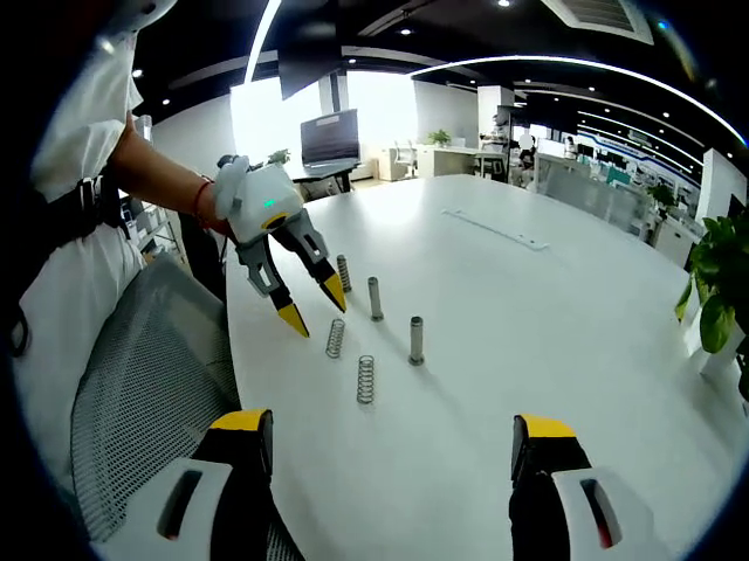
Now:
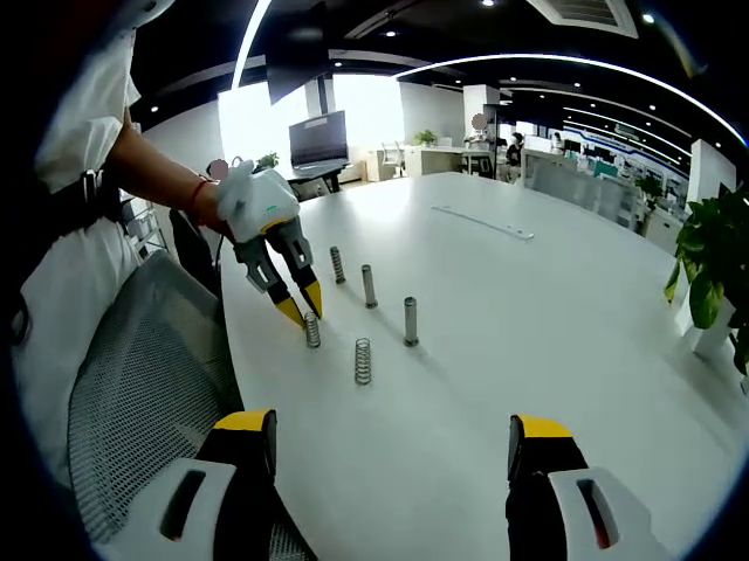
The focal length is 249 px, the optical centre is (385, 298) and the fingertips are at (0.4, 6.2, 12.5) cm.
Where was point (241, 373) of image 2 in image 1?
[241, 375]
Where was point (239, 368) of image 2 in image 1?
[239, 371]
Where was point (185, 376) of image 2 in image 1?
[187, 381]
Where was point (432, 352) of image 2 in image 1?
[437, 371]
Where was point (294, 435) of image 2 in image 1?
[294, 446]
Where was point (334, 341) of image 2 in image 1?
[337, 354]
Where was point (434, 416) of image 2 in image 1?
[436, 437]
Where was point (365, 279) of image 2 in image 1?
[372, 292]
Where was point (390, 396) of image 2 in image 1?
[393, 414]
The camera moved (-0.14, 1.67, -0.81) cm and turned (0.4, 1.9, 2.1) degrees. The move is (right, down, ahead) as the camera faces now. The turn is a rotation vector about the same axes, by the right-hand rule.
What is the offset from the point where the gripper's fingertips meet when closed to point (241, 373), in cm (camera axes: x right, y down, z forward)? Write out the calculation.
Match in image 1: (241, 375)
Lens distortion: too large to triangulate
Estimated depth ≈ 24.4 cm
Right of the camera ≈ -16.6 cm
Down from the camera ≈ 8.7 cm
Offset = (right, down, depth) - fingertips = (-16.6, 8.7, 24.4) - (0.4, 6.2, 12.5) = (-17.0, 2.5, 11.9) cm
Between the fingers? no
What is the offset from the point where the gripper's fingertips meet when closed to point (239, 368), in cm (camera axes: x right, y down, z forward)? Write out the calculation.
Match in image 1: (239, 371)
Lens distortion: too large to triangulate
Estimated depth ≈ 24.9 cm
Right of the camera ≈ -17.2 cm
Down from the camera ≈ 8.3 cm
Offset = (right, down, depth) - fingertips = (-17.2, 8.3, 24.9) - (0.4, 6.2, 12.5) = (-17.6, 2.1, 12.4) cm
Between the fingers? no
